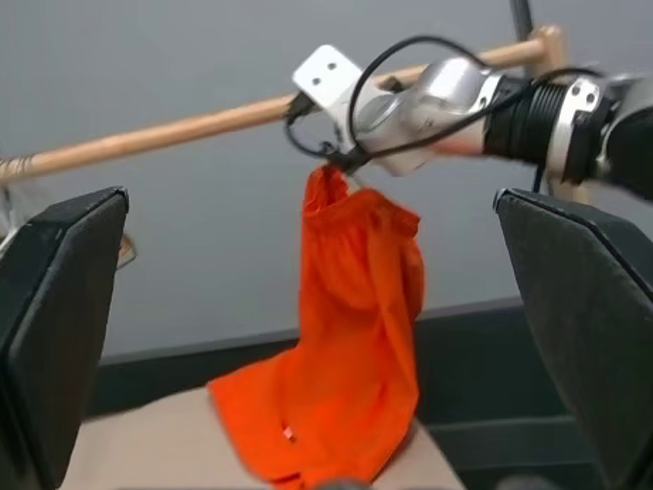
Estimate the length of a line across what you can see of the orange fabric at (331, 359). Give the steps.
Actual size ≈ 25.8 cm
Opposite edges: (272, 483), (404, 210)
Apparent size = √((404 - 272)² + (483 - 210)²) = 303 px
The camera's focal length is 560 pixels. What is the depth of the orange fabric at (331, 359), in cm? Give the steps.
Distance = focal length × actual size / apparent size = 560 × 25.8 / 303 = 47.7 cm
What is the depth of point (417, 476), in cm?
43.7
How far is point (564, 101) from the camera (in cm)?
34.8
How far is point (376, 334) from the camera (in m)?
0.55
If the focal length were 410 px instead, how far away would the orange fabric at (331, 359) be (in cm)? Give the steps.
Distance = focal length × actual size / apparent size = 410 × 25.8 / 303 = 34.9 cm
